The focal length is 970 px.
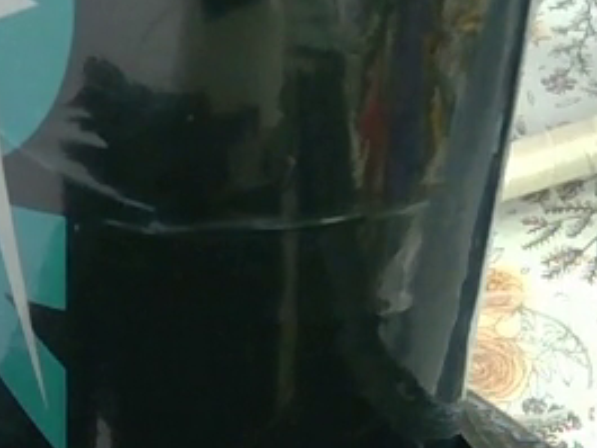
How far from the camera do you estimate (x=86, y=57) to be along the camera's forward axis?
0.076m

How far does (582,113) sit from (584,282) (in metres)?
0.118

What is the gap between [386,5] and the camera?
0.078m

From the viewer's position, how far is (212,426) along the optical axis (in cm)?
8.7

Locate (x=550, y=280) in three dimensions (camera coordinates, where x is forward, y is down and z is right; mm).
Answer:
(435, 25, 110)

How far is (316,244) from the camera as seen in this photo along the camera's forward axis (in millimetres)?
83

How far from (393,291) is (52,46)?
0.037 m

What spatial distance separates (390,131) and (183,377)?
28 millimetres

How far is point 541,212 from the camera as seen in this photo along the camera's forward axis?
1.525 ft

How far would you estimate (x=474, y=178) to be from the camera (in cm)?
9.2

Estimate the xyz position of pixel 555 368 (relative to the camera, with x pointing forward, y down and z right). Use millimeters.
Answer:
(400, 59, 103)

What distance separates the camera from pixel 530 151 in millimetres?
454

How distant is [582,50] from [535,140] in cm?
12.2

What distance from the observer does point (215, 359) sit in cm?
8.4

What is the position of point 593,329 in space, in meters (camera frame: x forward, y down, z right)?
(0.413, 0.045, 0.122)

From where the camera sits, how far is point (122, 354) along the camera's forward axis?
0.276 ft
